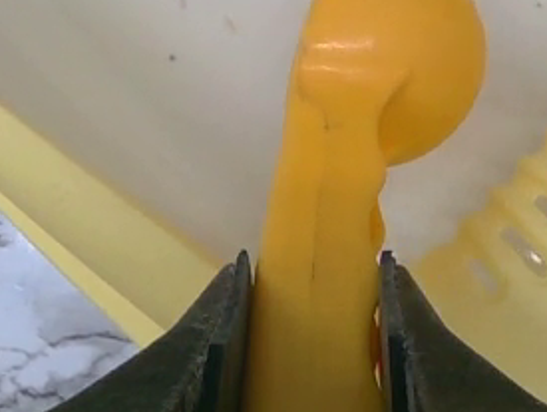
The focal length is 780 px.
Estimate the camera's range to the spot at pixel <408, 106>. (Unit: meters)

0.177 m from the camera.

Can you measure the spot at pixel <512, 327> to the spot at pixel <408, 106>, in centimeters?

Somewhere around 5.9 cm.

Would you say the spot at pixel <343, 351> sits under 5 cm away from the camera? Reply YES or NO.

NO

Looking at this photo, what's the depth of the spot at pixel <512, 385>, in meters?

About 0.088 m.

